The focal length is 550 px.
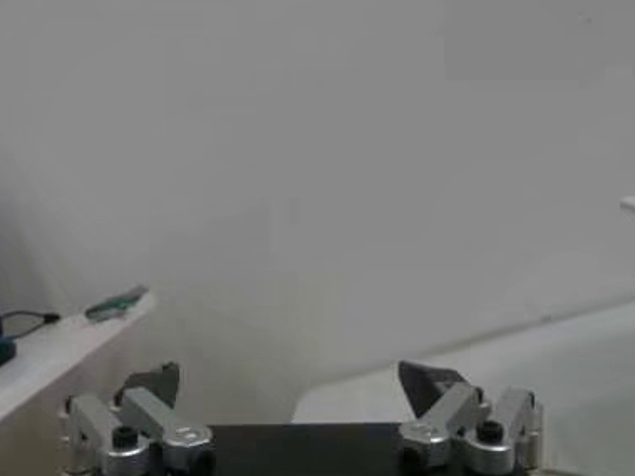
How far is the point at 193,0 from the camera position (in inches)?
27.36

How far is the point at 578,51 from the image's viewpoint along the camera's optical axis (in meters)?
0.65

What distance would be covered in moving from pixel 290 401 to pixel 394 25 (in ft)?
1.69

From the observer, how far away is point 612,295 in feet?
2.29

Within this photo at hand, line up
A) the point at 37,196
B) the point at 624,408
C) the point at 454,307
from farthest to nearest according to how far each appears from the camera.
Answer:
the point at 37,196
the point at 454,307
the point at 624,408

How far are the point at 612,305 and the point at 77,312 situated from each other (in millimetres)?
728

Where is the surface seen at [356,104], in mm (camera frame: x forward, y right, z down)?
(692, 46, -165)

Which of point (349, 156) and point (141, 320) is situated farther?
point (141, 320)

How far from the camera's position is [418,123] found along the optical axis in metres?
0.69

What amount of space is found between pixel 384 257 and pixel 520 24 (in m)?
0.31

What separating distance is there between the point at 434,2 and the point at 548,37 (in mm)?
133

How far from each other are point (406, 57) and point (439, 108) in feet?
0.24

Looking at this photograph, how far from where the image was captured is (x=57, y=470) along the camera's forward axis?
88.3cm

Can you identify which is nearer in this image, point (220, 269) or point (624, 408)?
point (624, 408)

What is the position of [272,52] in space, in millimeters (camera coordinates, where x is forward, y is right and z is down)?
(694, -59, -233)

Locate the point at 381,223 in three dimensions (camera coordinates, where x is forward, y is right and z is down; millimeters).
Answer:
(717, 79, -18)

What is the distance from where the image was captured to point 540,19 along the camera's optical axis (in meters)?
0.65

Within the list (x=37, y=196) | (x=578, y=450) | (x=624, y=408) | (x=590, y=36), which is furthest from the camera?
(x=37, y=196)

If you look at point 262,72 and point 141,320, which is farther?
point 141,320

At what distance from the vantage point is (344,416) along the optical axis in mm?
643

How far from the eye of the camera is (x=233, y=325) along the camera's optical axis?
0.78 metres

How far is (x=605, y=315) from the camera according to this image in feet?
2.21

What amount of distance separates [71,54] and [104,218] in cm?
23.2
